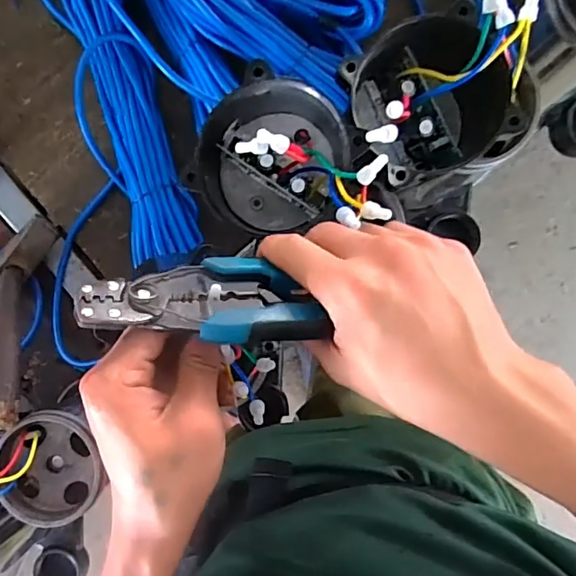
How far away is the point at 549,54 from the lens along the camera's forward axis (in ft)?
1.491

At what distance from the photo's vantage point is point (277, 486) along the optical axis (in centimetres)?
36.2

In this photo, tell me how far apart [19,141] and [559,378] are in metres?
0.560

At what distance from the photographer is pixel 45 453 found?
380 mm

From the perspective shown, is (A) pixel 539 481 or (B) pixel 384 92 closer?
(A) pixel 539 481

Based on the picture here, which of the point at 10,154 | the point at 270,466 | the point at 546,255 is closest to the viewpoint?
the point at 270,466

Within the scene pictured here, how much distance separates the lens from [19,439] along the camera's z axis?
0.371m

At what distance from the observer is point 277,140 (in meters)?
0.284

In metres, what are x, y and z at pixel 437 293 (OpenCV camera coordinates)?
(0.064, 0.004, 0.240)

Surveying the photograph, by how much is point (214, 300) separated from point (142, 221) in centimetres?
28.0

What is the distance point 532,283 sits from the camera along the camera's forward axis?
1.519 metres

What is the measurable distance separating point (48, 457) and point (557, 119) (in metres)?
0.591

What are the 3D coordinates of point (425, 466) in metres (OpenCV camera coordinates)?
(0.101, 0.142, 0.401)

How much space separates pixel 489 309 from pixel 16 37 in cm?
57.8

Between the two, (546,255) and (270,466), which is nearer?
(270,466)

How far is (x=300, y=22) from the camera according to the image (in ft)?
1.770

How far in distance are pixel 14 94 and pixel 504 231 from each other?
127.9 centimetres

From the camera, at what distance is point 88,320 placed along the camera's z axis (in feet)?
0.755

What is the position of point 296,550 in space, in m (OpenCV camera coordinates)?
(0.002, 0.170, 0.312)

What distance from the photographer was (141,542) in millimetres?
234

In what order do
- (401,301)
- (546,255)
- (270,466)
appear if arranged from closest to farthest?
(401,301)
(270,466)
(546,255)

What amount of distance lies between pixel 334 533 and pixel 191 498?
127 millimetres

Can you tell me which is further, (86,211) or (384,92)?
(86,211)
